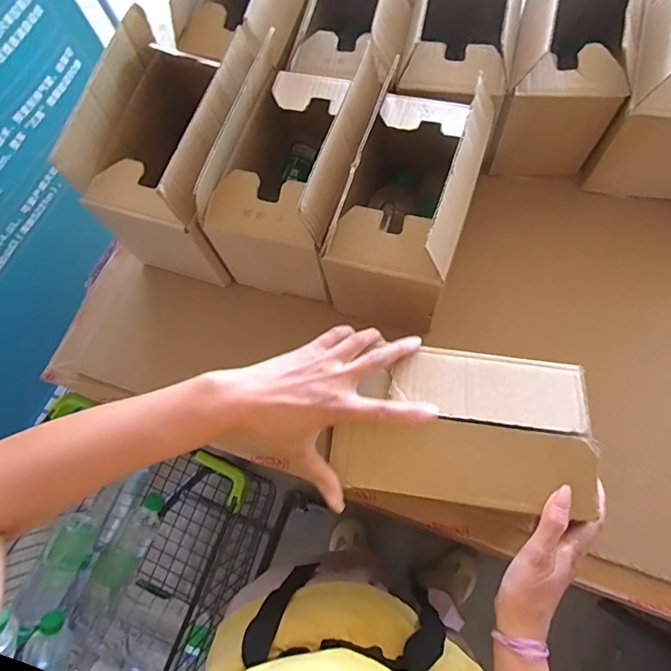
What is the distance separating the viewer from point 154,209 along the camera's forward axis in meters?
0.546

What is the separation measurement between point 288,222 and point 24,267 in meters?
0.643

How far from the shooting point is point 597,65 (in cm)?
50.1

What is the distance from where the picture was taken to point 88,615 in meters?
0.858

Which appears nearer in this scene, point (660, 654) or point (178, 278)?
point (178, 278)

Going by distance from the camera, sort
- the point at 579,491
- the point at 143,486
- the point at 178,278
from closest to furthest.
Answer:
the point at 579,491, the point at 178,278, the point at 143,486

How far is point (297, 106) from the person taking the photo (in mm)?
531

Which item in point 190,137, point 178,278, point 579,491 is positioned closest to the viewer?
point 579,491

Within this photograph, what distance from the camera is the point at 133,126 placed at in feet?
1.895

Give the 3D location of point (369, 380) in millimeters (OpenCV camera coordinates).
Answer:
(31, 40, 423)

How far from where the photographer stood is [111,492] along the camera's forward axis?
33.98 inches

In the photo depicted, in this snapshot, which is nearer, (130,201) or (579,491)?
(579,491)

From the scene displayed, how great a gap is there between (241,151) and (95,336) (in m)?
0.326

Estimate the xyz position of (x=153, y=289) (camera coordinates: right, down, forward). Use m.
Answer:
(-0.251, -0.065, 0.665)

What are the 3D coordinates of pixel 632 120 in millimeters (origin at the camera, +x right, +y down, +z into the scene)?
(341, -247, 507)

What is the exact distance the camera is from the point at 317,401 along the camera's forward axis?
384 mm

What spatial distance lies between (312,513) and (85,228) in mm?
838

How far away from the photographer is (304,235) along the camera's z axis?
19.90 inches

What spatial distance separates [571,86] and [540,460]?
1.378 ft

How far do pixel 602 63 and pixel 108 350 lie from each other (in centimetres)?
70.8

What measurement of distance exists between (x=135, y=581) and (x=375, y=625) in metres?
0.594

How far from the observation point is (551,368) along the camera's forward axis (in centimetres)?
41.9

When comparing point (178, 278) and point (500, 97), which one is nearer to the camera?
point (500, 97)
